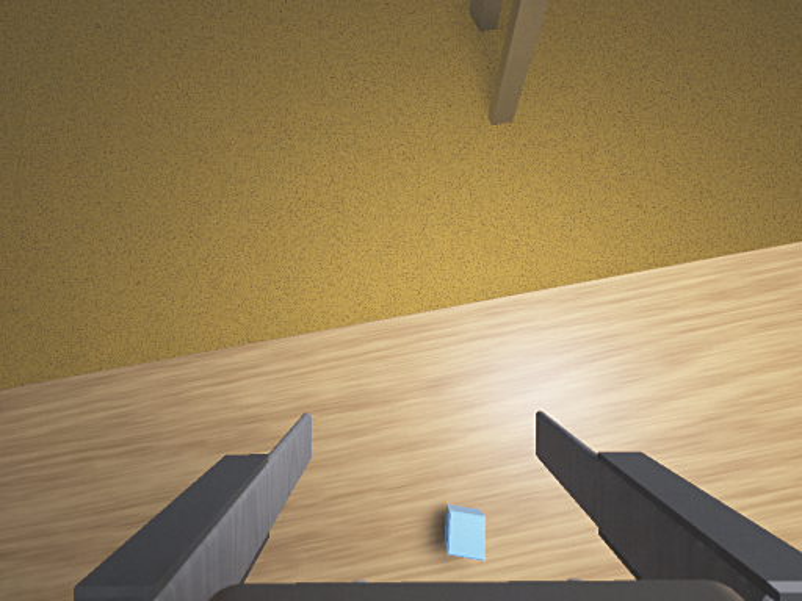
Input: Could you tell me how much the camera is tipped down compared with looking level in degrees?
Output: 65
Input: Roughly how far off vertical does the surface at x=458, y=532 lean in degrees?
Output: 89
